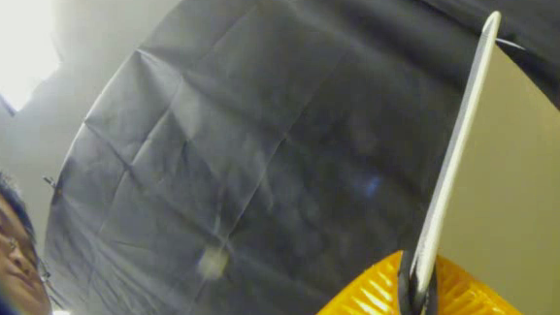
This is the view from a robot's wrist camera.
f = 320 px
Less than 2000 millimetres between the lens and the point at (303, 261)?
Yep

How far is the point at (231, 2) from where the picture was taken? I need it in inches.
Approx. 41.0 inches

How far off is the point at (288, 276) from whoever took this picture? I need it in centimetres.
Approx. 70.1 centimetres

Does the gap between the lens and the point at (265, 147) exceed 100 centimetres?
Nope

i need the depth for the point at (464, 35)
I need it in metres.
Approx. 0.764 metres

